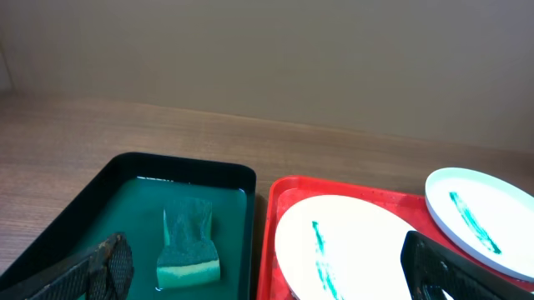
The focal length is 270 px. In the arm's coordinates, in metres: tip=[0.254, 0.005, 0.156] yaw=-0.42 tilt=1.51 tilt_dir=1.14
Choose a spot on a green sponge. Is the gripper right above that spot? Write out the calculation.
Green sponge: pixel (188, 259)
Going straight down, the gripper lands: below the image
Error right in the image: about -0.052 m
Error up in the image: about 0.096 m
Image right, in the arm's axes = (cos(yaw), sin(yaw)) = (cos(-0.42), sin(-0.42)) = (0.913, -0.408)
Image up, in the arm's axes = (-sin(yaw), cos(yaw)) = (0.408, 0.913)
Move = error right * image right + error up * image up = -0.052 * (0.913, -0.408) + 0.096 * (0.408, 0.913) = (-0.008, 0.109) m
Goal = tip + move = (0.254, 0.005) + (-0.008, 0.109) = (0.246, 0.114) m
Length of the move = sqrt((-0.008)^2 + 0.109^2) = 0.109 m
Lined up (within 0.02 m)? 0.109 >= 0.02, so no
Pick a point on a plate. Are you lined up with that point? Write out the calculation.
Plate: pixel (340, 237)
Going straight down, the gripper lands: below the image
Error right in the image: about 0.113 m
Error up in the image: about 0.167 m
Image right, in the arm's axes = (cos(yaw), sin(yaw)) = (cos(-0.42), sin(-0.42)) = (0.913, -0.408)
Image up, in the arm's axes = (-sin(yaw), cos(yaw)) = (0.408, 0.913)
Move = error right * image right + error up * image up = 0.113 * (0.913, -0.408) + 0.167 * (0.408, 0.913) = (0.171, 0.106) m
Goal = tip + move = (0.254, 0.005) + (0.171, 0.106) = (0.425, 0.111) m
Length of the move = sqrt(0.171^2 + 0.106^2) = 0.201 m
Lined up (within 0.02 m)? 0.201 >= 0.02, so no
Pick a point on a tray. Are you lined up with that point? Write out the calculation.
Tray: pixel (294, 188)
Going straight down, the gripper lands: below the image
Error right in the image: about 0.063 m
Error up in the image: about 0.255 m
Image right, in the arm's axes = (cos(yaw), sin(yaw)) = (cos(-0.42), sin(-0.42)) = (0.913, -0.408)
Image up, in the arm's axes = (-sin(yaw), cos(yaw)) = (0.408, 0.913)
Move = error right * image right + error up * image up = 0.063 * (0.913, -0.408) + 0.255 * (0.408, 0.913) = (0.162, 0.207) m
Goal = tip + move = (0.254, 0.005) + (0.162, 0.207) = (0.416, 0.212) m
Length of the move = sqrt(0.162^2 + 0.207^2) = 0.263 m
Lined up (within 0.02 m)? 0.263 >= 0.02, so no
